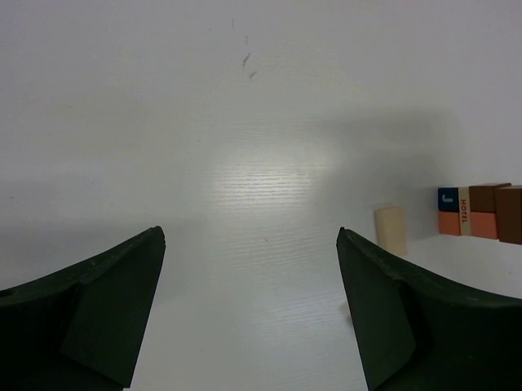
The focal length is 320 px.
**Which side should I shove the pale wood block at pixel (390, 226) from, left or right, so it slides out of the frame across the closer side edge?**
left

**If the dark brown block at pixel (483, 193) were moved to the opposite side of the gripper, would it then be to the left of the gripper from the camera's view?**
yes

**If a tracker's offset is estimated x minus true x (rightward positive), and it put the estimate on the dark brown block at pixel (483, 193) when the truth was the pale wood block at pixel (390, 226), is the offset negative or positive?**
positive

